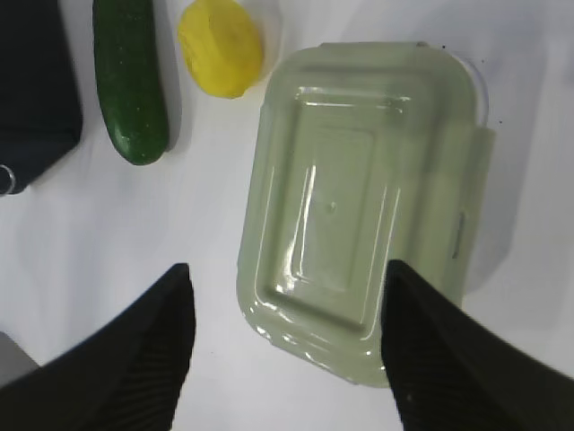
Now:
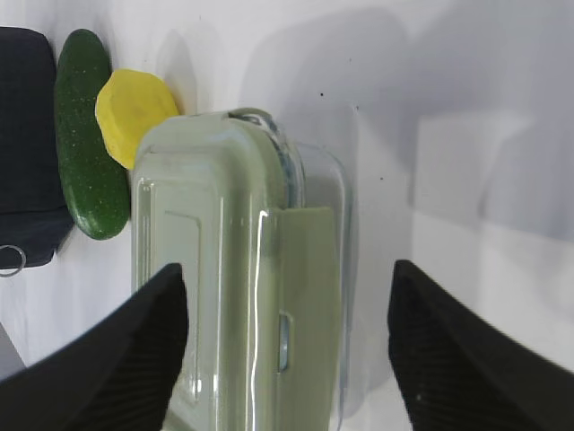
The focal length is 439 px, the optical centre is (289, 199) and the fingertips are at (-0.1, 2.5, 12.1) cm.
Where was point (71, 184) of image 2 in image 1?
[117, 103]
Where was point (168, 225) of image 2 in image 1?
[324, 137]
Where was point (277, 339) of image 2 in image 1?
[455, 232]
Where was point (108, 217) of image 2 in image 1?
[152, 142]
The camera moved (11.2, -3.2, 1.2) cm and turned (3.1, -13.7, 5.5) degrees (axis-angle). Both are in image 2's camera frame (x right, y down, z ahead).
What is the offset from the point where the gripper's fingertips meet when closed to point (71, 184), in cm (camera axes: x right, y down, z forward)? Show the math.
Match in image 1: (117, 103)
Lens distortion: small
Corrected for the turn = (117, 103) rotated by (-3.1, 13.7, -5.5) degrees = (224, 144)
Disparity in x = 224 - 71 = 153 px
Pixels from centre = 224 - 289 = -65 px
Depth = (focal length * move right - pixels from centre * move ahead) / disparity = (439 * 11.2 - (-65) * 1.2) / 153 = (4916.8 - (-78)) / 153 = 4994.8 / 153 = 32.6 cm
Right of the camera = (x - centre x) * depth / focal length = (71 - 289) * 32.6 / 439 = -16.2 cm
Down from the camera = (y - centre y) * depth / focal length = (184 - 199) * 32.6 / 439 = -1.1 cm
Offset = (right, down, depth) - fingertips = (-16.2, -1.1, 32.6) - (-0.1, 2.5, 12.1) = (-16.1, -3.6, 20.5) cm
Would the fingertips close on that exact spot? no
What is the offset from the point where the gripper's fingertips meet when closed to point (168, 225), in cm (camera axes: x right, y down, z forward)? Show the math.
Match in image 1: (324, 137)
Lens distortion: small
Corrected for the turn = (324, 137) rotated by (-3.1, 13.7, -5.5) degrees = (428, 150)
Disparity in x = 428 - 168 = 260 px
Pixels from centre = 428 - 289 = 139 px
Depth = (focal length * move right - pixels from centre * move ahead) / disparity = (439 * 11.2 - 139 * 1.2) / 260 = (4916.8 - 166.8) / 260 = 4750 / 260 = 18.3 cm
Right of the camera = (x - centre x) * depth / focal length = (168 - 289) * 18.3 / 439 = -5.0 cm
Down from the camera = (y - centre y) * depth / focal length = (225 - 199) * 18.3 / 439 = 1.1 cm
Offset = (right, down, depth) - fingertips = (-5.0, 1.1, 18.3) - (-0.1, 2.5, 12.1) = (-4.9, -1.4, 6.2) cm
Would the fingertips close on that exact spot? no
